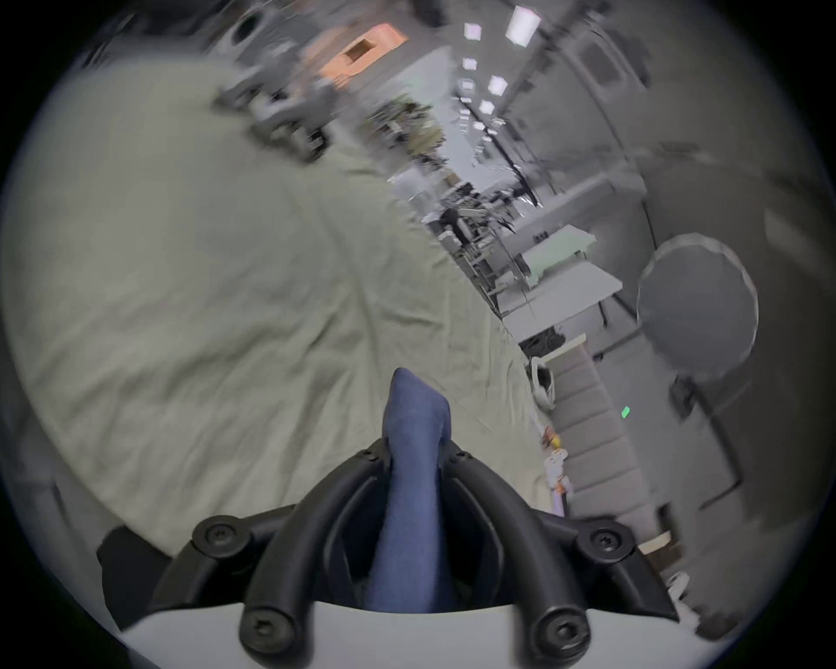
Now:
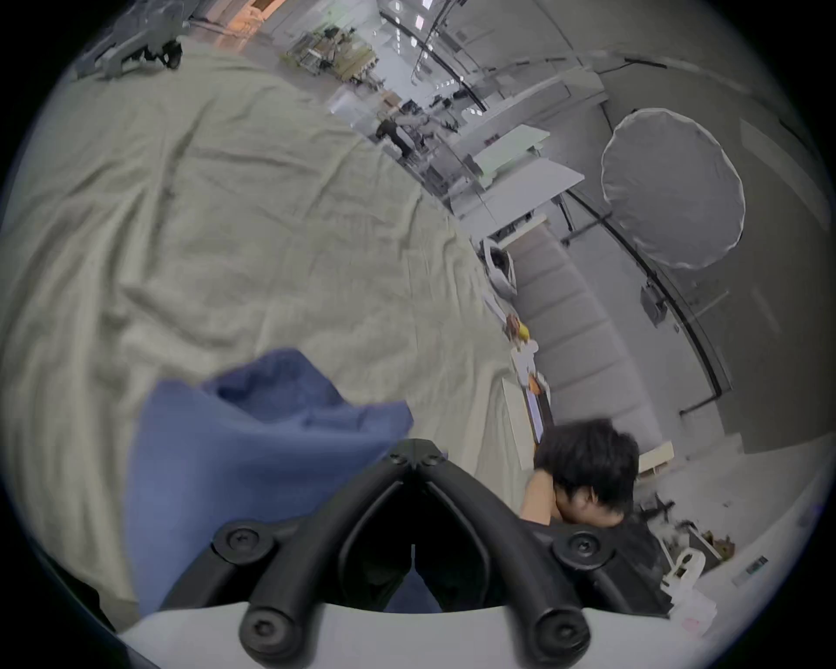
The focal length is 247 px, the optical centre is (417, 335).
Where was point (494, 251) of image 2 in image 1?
[540, 369]
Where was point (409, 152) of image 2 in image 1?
[467, 244]
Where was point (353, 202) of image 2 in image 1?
[462, 352]
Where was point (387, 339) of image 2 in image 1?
[485, 460]
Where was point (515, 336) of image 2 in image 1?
[549, 447]
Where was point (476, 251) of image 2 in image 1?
[526, 370]
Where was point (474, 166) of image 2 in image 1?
[523, 265]
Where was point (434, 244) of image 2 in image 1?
[502, 375]
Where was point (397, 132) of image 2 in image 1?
[458, 223]
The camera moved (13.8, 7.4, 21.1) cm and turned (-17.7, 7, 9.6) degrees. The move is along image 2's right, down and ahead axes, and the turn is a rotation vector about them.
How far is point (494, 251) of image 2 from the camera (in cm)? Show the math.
Same point in image 1: (540, 369)
Lens distortion: too large to triangulate
Depth by eye ≈ 101.1 cm
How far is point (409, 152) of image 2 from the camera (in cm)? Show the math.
Same point in image 1: (467, 244)
Lens distortion: too large to triangulate
Depth by eye ≈ 311.3 cm
